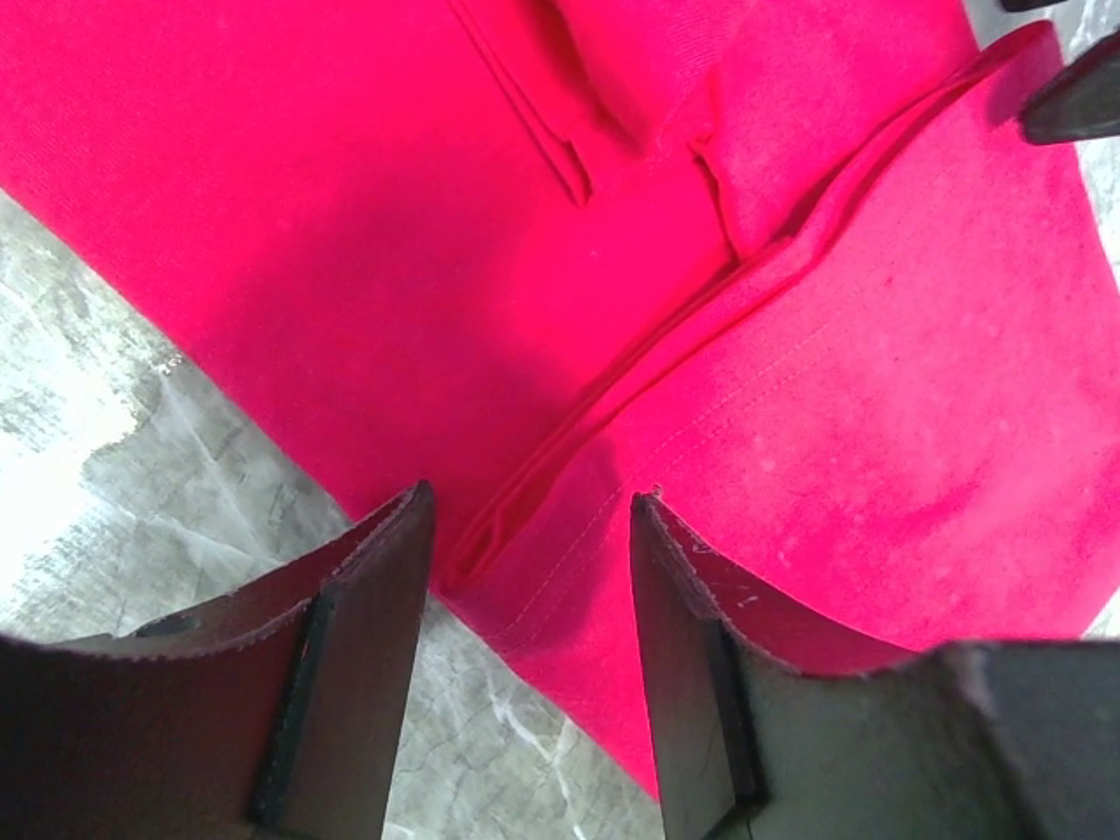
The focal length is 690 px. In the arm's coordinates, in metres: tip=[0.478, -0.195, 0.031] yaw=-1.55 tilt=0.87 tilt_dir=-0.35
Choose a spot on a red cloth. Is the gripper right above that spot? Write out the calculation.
Red cloth: pixel (814, 307)
Going straight down, the gripper lands at: (526, 503)
Offset right in the picture: about 0.075 m
Offset up in the picture: about 0.046 m
Picture right, in the arm's axes = (cos(yaw), sin(yaw)) = (cos(-1.55), sin(-1.55)) = (0.021, -1.000)
Picture up, in the arm's axes = (-sin(yaw), cos(yaw)) = (1.000, 0.021)
Move = offset right * picture right + offset up * picture up = 0.075 * (0.021, -1.000) + 0.046 * (1.000, 0.021) = (0.048, -0.074) m
Goal = tip + move = (0.478, -0.195) + (0.048, -0.074) = (0.526, -0.269) m
Distance to move = sqrt(0.048^2 + (-0.074)^2) = 0.088 m
Lined up (within 0.02 m)? 0.088 >= 0.02, so no
